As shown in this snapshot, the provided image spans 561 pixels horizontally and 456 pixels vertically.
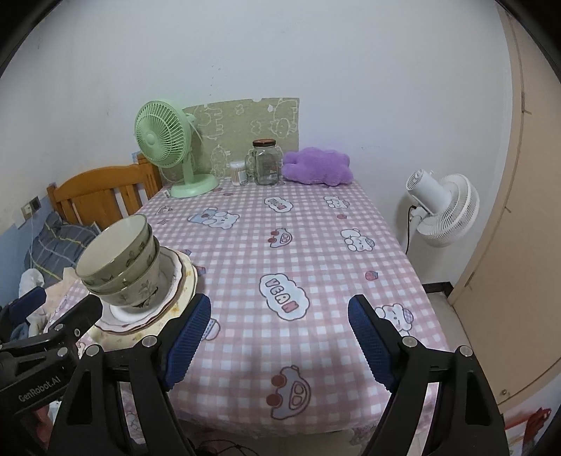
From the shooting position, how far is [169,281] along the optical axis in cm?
29.1

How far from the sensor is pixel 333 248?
1.329ft

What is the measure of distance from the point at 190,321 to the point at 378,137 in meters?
0.808

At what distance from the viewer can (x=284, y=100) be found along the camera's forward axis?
60.8 centimetres

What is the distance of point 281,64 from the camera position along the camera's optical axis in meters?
0.532

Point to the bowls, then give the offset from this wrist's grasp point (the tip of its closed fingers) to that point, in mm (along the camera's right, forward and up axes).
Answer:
[119,267], offset (-174, 59, 8)

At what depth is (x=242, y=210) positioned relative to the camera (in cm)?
53.9

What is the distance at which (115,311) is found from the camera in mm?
246

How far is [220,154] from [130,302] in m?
0.642

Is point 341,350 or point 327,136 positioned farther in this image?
point 327,136

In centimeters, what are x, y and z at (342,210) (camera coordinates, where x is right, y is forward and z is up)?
(16.4, 53.5, 7.8)

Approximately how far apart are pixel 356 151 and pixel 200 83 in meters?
0.611

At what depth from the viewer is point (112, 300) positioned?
0.646 feet

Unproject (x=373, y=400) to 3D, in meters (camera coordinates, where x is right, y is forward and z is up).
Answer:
(0.108, 0.177, -0.180)

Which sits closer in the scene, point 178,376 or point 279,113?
point 178,376

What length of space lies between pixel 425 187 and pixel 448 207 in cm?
11.4

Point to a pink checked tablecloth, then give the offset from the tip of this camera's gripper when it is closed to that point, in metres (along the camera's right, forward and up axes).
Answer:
(298, 246), offset (0.037, 0.286, 0.026)

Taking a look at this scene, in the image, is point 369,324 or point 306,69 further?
point 306,69

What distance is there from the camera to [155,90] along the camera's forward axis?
563 mm

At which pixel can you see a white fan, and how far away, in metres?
[442, 207], 0.568 metres
